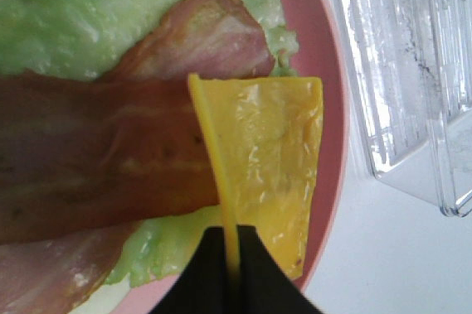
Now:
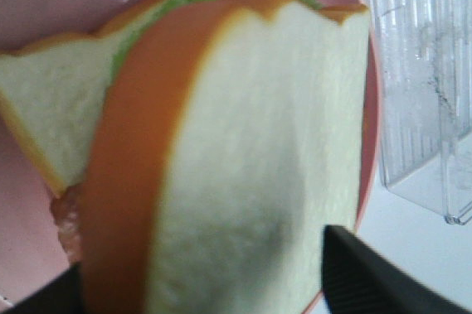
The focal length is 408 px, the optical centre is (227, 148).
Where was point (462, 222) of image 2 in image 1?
[462, 213]
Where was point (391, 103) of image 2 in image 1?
[370, 78]
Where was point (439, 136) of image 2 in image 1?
[424, 113]
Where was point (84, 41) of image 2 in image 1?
out of view
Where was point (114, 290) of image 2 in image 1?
on the gripper
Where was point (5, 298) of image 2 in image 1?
out of view
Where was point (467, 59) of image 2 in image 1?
[465, 17]
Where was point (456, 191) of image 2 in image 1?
[457, 176]
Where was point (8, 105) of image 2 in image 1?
out of view
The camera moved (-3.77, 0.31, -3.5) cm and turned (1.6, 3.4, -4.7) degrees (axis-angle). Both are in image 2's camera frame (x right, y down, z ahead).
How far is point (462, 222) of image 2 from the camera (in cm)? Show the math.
Match in image 1: (462, 213)
Lens distortion: small
Corrected for the turn = (462, 213) rotated by (-1.6, -3.4, 4.7) degrees = (426, 240)
Parallax in x = 426 − 462 = -36 px
Pixels from centre = 426 − 227 = 199 px
Depth = (focal length × move right − pixels from centre × move ahead) / parallax = (408 × (-3.77) − 199 × (-3.5)) / (-36) = (-1538.16 − (-696.5)) / (-36) = -841.66 / (-36) = 23.4 cm
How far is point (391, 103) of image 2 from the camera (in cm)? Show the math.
Match in image 1: (370, 78)
Lens distortion: small
Corrected for the turn = (370, 78) rotated by (-1.6, -3.4, 4.7) degrees = (347, 102)
Parallax in x = 347 − 391 = -44 px
Pixels from centre = 347 − 227 = 120 px
Depth = (focal length × move right − pixels from centre × move ahead) / parallax = (408 × (-3.77) − 120 × (-3.5)) / (-44) = (-1538.16 − (-420)) / (-44) = -1118.16 / (-44) = 25.4 cm
